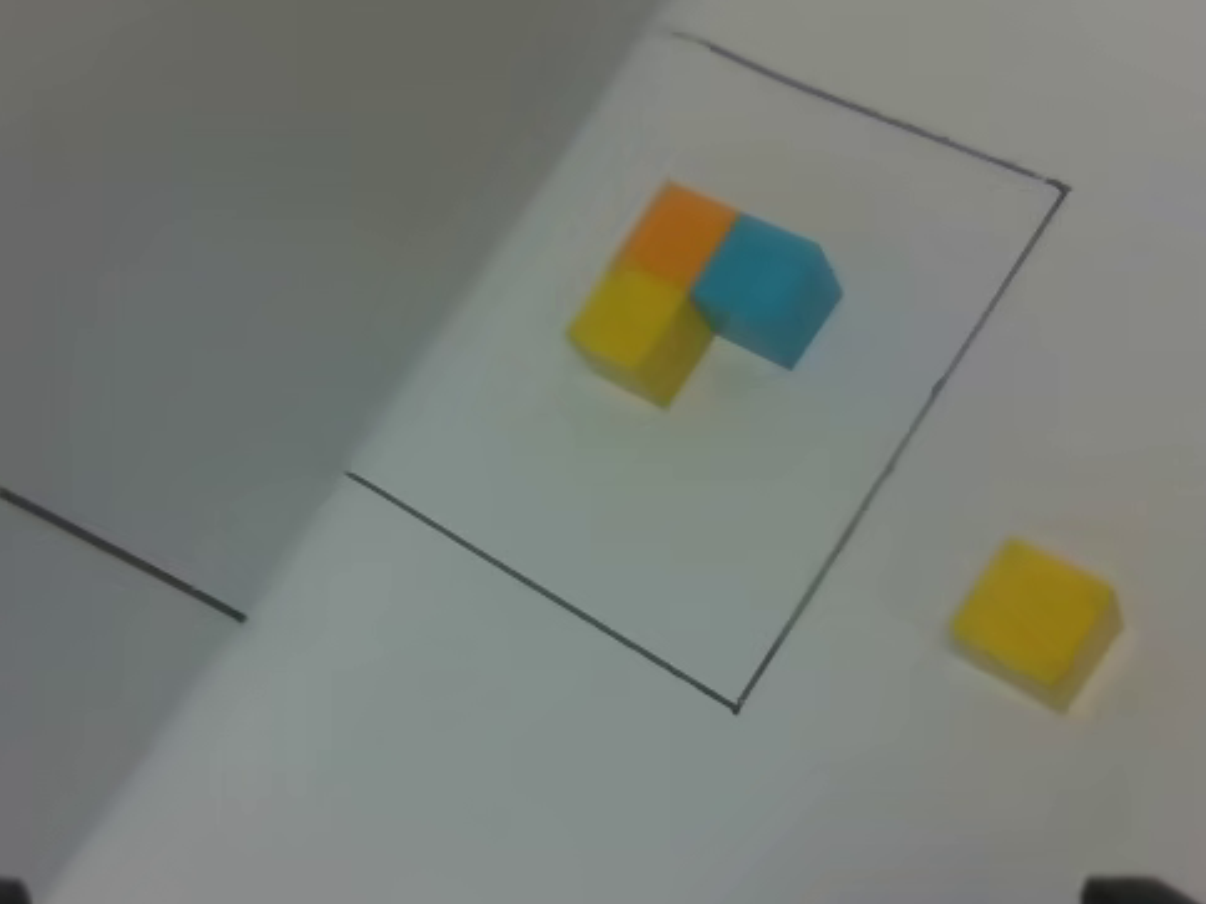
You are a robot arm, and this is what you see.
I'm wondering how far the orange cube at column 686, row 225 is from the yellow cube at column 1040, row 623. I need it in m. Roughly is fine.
About 0.22 m.

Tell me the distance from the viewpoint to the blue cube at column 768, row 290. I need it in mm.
About 599 mm.

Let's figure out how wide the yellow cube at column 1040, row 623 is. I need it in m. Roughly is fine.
About 0.05 m.

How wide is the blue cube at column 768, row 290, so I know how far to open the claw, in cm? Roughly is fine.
About 5 cm.

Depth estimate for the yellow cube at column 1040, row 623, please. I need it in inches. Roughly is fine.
About 20 in.

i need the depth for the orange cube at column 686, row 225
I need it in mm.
About 623 mm.

